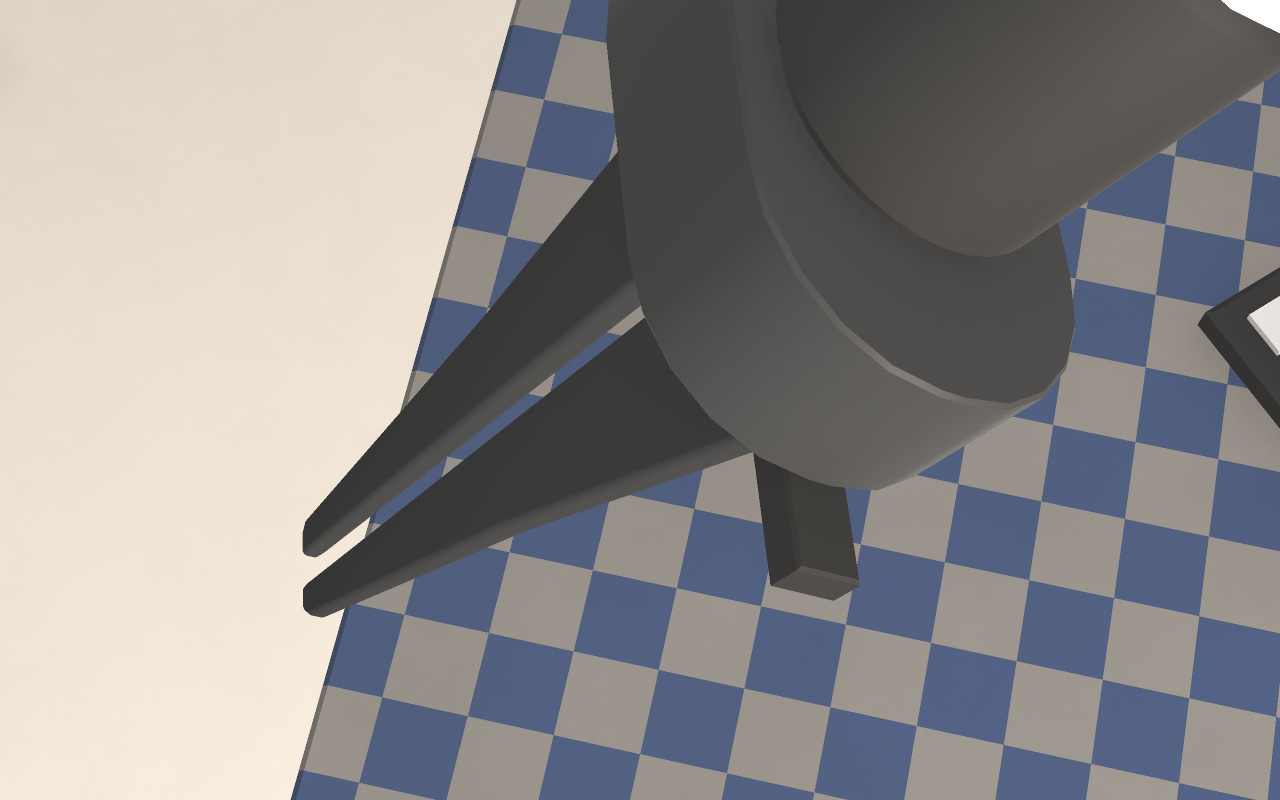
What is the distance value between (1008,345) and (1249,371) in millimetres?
468

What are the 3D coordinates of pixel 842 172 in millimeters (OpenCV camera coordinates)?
(24, -27, 255)

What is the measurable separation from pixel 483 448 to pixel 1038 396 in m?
0.10

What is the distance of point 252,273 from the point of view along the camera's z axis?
1510 millimetres

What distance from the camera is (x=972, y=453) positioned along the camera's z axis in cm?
70.3

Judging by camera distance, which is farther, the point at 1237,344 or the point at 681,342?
the point at 1237,344

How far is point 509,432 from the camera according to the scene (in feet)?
1.07

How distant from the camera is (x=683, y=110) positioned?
0.26 meters

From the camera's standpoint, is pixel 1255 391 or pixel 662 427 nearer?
pixel 662 427

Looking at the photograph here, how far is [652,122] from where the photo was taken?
26.8 centimetres

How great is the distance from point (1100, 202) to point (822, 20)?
508 mm

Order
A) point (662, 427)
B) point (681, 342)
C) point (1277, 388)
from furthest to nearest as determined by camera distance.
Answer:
point (1277, 388) → point (662, 427) → point (681, 342)

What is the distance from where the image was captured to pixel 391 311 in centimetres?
150.1

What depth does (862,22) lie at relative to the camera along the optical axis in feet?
0.81

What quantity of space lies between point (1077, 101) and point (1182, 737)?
1.539 feet

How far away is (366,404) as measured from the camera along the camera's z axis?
4.834ft

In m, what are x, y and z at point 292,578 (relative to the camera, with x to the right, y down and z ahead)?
(-0.233, 0.120, 1.425)

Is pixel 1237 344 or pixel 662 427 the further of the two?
pixel 1237 344

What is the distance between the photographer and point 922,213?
0.25m

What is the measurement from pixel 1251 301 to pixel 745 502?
0.601ft

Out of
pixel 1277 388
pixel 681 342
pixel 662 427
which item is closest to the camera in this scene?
pixel 681 342

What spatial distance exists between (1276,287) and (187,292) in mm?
954

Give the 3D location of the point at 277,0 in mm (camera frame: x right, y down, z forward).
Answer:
(-272, -300, 1596)
